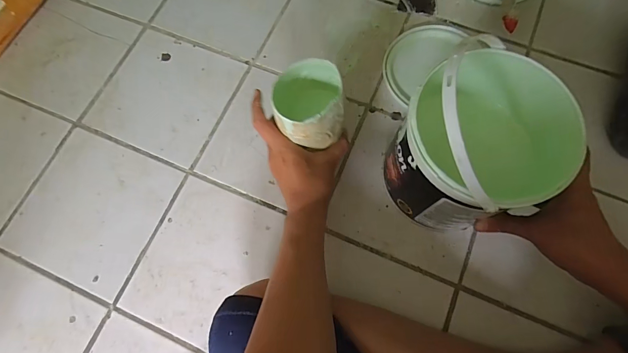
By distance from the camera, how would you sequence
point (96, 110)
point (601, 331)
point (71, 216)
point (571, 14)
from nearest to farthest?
1. point (601, 331)
2. point (71, 216)
3. point (96, 110)
4. point (571, 14)

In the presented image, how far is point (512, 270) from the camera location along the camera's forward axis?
48.1cm

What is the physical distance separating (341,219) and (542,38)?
1.836ft

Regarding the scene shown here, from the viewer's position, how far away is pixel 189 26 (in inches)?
24.63

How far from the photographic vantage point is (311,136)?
15.92 inches

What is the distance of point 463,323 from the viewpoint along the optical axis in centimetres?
46.0

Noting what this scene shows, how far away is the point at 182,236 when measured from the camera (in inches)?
19.92

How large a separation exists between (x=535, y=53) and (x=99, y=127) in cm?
75.4

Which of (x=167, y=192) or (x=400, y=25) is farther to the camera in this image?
(x=400, y=25)

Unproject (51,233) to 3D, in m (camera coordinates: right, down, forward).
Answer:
(-0.395, 0.086, 0.514)

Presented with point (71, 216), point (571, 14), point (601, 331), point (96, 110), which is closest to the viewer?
point (601, 331)

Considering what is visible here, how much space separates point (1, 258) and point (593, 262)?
75.4 cm

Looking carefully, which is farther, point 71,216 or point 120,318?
point 71,216

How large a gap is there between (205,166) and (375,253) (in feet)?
0.96

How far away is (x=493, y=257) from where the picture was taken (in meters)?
0.48

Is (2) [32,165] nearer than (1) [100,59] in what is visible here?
Yes

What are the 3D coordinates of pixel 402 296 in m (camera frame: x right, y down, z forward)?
(0.123, 0.166, 0.471)

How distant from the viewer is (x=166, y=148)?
54.9 cm

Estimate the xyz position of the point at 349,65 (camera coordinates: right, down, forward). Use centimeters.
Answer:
(6.1, -19.0, 58.7)

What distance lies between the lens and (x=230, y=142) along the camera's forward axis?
0.55 meters

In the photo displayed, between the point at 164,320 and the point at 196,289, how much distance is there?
5.6 centimetres

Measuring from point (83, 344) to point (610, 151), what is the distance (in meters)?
0.82

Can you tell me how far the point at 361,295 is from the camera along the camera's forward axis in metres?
0.47
